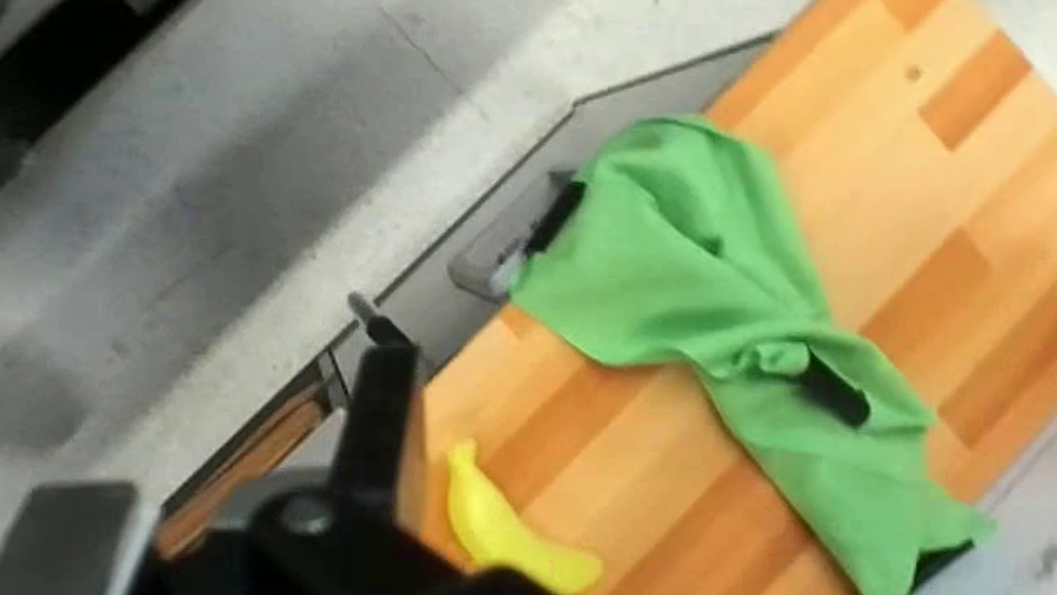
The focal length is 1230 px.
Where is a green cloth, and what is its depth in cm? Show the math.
Location: (669, 279)
Opposite edges: (580, 173), (984, 534)
Span in pixels = sqrt((984 - 580)^2 + (534 - 173)^2) = 542 px
Physical span: about 26.0 cm
Distance from the camera = focal length * physical span / span in pixels = 1230 * 26.0 / 542 = 59.0 cm
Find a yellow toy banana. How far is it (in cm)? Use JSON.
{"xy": [498, 538], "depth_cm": 56.2}
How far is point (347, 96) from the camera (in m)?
1.13
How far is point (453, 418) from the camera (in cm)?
57.9
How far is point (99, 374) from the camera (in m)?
1.09
